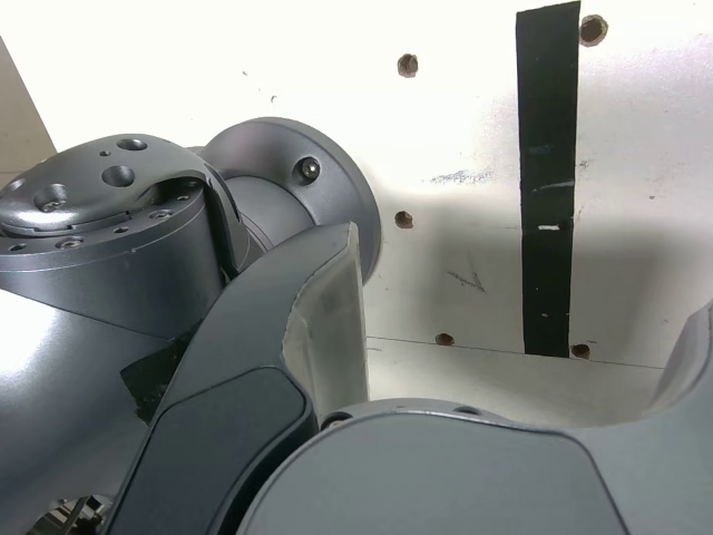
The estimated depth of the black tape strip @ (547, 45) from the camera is 150 millimeters.
